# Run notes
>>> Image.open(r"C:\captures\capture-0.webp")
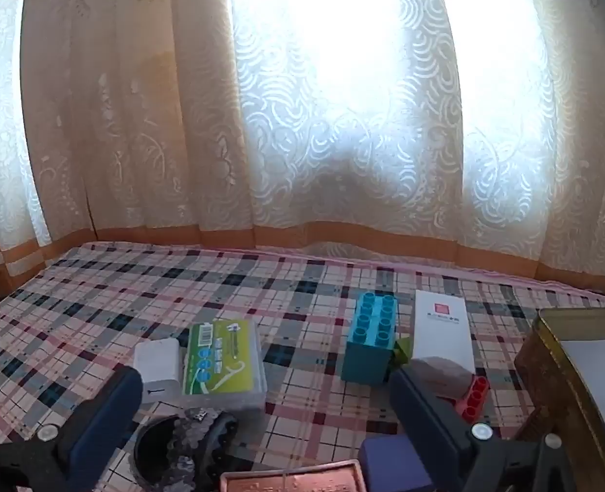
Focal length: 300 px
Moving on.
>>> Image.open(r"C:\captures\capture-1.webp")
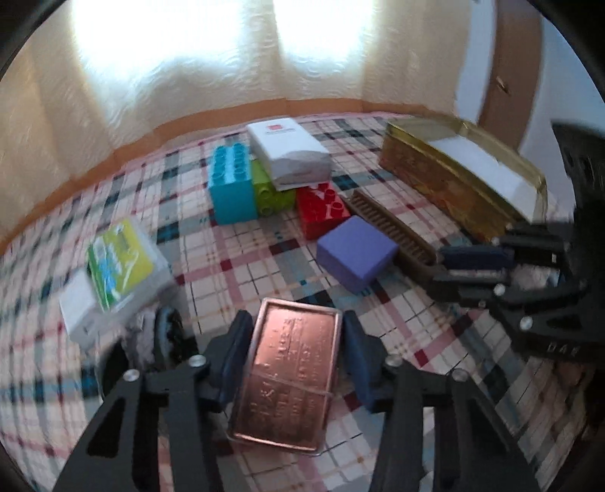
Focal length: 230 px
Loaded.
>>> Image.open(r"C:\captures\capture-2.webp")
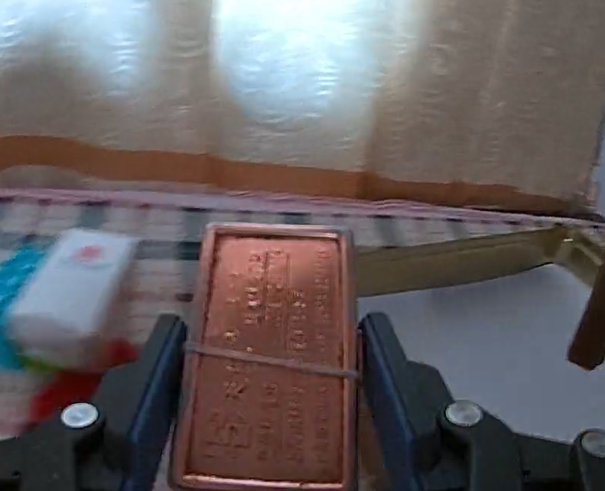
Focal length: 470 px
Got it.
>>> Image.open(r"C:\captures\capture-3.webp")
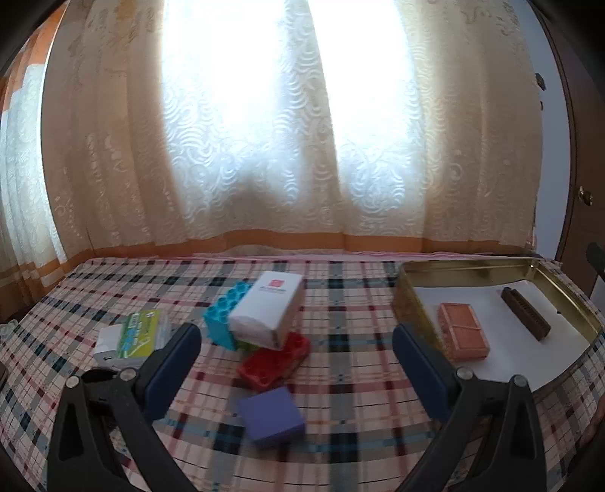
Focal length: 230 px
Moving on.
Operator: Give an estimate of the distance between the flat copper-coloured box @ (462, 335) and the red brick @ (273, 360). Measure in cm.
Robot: 17.8 centimetres
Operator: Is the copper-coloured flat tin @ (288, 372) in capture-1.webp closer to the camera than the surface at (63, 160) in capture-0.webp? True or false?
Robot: True
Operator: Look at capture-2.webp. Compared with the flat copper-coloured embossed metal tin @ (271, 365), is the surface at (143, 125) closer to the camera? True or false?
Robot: False
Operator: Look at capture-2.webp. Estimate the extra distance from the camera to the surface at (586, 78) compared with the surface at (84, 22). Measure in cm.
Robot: 12.0 centimetres
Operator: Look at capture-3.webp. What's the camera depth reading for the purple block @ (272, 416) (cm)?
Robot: 13.0 centimetres
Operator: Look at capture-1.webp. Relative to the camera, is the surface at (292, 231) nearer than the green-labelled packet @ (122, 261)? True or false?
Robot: False
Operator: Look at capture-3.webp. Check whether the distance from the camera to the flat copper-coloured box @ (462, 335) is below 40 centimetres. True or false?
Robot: True
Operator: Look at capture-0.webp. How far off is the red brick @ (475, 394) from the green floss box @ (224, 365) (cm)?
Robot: 17.2 centimetres
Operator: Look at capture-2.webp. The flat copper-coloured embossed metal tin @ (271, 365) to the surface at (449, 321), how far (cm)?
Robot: 24.0 centimetres
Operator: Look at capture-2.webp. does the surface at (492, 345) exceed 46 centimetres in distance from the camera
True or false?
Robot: False
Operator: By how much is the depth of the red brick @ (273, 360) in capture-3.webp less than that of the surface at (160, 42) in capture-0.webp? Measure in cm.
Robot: 12.2 centimetres
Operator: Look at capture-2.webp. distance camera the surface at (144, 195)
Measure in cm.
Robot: 38.3 centimetres
